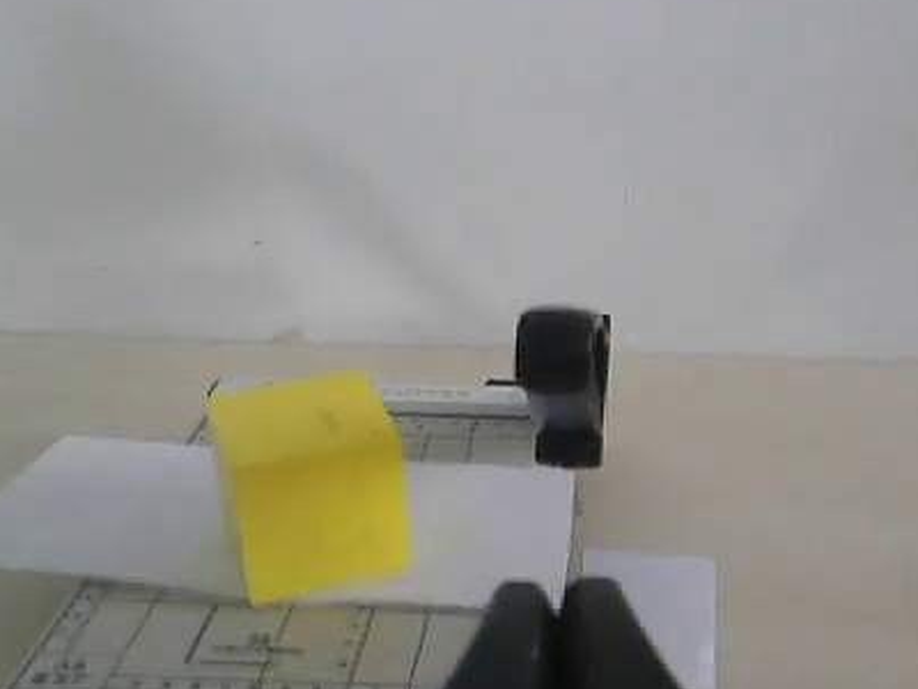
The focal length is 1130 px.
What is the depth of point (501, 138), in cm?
64.1
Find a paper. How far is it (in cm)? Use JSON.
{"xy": [308, 451], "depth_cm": 40.0}
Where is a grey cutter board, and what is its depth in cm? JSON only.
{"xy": [145, 680], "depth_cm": 38.4}
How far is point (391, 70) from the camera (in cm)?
62.7
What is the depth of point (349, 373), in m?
0.45
